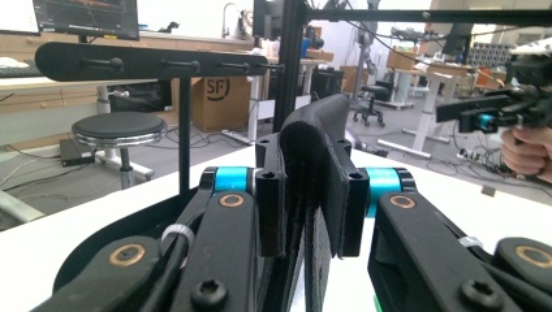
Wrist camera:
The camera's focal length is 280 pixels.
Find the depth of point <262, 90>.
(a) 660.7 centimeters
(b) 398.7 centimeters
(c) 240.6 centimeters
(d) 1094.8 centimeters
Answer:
c
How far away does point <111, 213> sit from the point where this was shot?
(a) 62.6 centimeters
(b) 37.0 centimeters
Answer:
b
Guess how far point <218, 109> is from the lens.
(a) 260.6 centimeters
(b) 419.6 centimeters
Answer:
a
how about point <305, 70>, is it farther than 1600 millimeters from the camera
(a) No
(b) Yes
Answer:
b
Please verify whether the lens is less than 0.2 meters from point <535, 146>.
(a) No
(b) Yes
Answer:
a
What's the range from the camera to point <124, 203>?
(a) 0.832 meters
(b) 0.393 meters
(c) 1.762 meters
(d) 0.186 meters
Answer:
b
